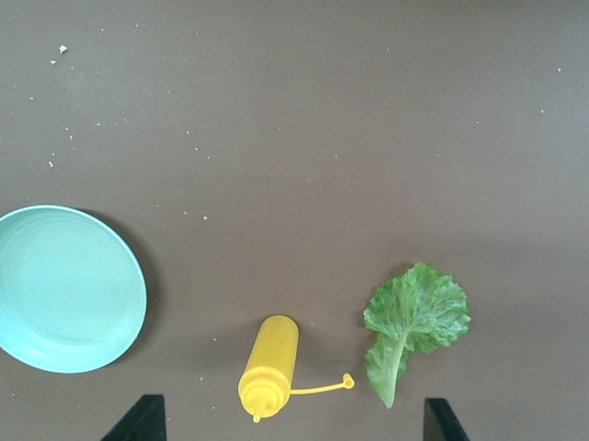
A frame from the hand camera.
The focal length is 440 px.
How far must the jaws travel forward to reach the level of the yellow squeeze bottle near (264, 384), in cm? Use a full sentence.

The forward offset of the yellow squeeze bottle near (264, 384) from the gripper's fingertips along the approach axis is 21.6 centimetres.

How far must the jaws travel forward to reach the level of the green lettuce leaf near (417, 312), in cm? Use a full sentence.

The forward offset of the green lettuce leaf near (417, 312) from the gripper's fingertips along the approach axis is 34.5 centimetres.

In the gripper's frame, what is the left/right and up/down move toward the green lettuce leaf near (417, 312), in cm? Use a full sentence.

The sideways and vertical offset from the gripper's axis to the green lettuce leaf near (417, 312) is 11.9 centimetres right and 5.7 centimetres down.

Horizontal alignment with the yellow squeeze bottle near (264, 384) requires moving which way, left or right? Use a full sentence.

Relative to the end effector, the yellow squeeze bottle near (264, 384) falls on the left.

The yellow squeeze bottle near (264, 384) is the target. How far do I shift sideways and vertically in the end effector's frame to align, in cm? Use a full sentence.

In the end effector's frame, pointing the fingers straight at the yellow squeeze bottle near (264, 384) calls for a shift of 4.2 centimetres left and 8.7 centimetres down.

